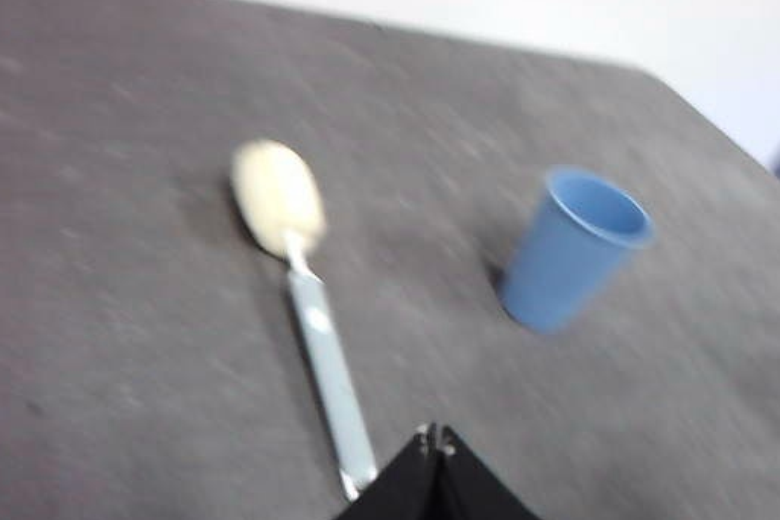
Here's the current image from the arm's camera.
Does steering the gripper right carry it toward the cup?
yes
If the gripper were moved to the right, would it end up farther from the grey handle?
yes
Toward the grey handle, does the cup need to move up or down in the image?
down
